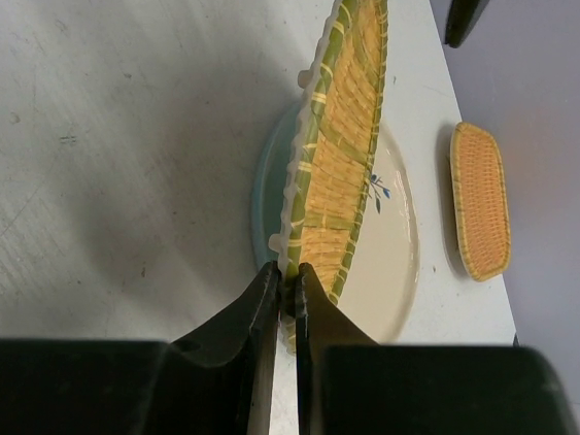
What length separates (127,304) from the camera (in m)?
0.184

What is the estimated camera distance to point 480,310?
0.536m

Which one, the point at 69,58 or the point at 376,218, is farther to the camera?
the point at 376,218

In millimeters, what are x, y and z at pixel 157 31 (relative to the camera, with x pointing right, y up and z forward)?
(-68, 96, 212)

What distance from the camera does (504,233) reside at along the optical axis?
0.582 m

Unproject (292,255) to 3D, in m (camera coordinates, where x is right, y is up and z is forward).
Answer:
(0.001, -0.012, 0.125)

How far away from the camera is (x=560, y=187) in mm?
557

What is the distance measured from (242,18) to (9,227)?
0.183m

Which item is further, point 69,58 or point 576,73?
point 576,73

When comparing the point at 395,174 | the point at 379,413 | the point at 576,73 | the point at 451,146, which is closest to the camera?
the point at 379,413

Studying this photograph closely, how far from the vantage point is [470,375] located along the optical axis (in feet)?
0.102

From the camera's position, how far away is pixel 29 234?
159 millimetres

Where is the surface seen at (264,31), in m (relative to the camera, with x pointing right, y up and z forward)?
(-0.017, 0.124, 0.273)

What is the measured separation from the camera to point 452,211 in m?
0.492

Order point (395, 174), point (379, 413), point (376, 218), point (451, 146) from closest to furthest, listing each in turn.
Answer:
point (379, 413)
point (376, 218)
point (395, 174)
point (451, 146)

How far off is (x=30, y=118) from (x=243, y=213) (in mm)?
115

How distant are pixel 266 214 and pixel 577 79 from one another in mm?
484

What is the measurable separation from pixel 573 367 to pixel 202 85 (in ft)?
2.514

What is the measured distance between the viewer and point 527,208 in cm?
59.5

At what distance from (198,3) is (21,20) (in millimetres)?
97

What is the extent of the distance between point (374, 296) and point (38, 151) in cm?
25.0

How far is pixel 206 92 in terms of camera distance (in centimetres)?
23.1

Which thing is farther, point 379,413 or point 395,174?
point 395,174
